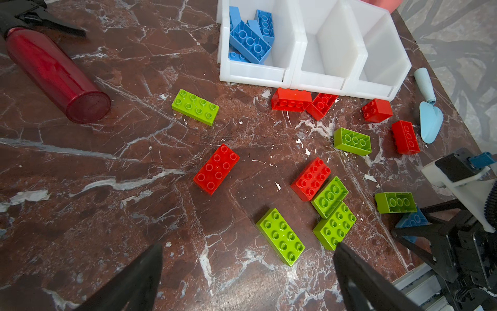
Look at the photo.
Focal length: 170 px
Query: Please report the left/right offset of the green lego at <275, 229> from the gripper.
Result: 1.5 in to the right
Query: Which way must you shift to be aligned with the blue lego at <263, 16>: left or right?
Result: Right
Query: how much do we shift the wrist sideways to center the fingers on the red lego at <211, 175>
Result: 1.8 in to the left
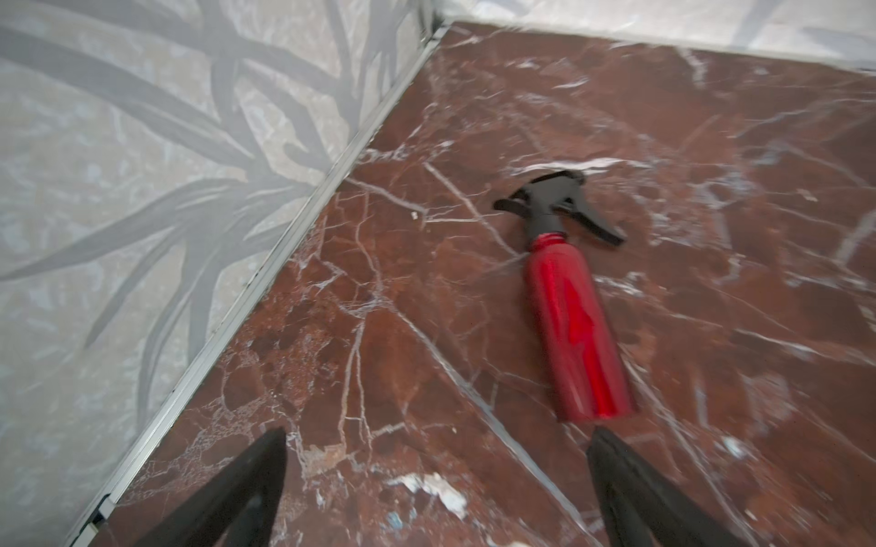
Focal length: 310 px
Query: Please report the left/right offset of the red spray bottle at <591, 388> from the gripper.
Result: 3.6 in to the right
